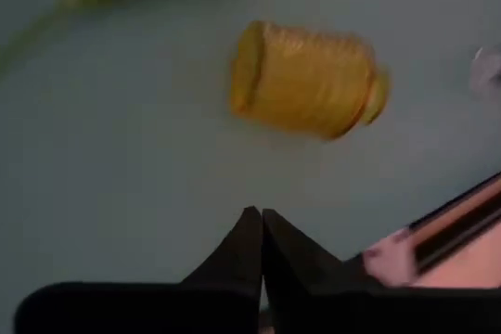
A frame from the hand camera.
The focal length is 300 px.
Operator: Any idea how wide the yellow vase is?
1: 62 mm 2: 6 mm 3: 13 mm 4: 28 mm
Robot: 1: 62 mm
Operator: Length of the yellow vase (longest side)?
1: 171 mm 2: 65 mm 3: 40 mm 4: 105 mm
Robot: 4: 105 mm
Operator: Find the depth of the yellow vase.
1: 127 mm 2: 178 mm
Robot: 2: 178 mm
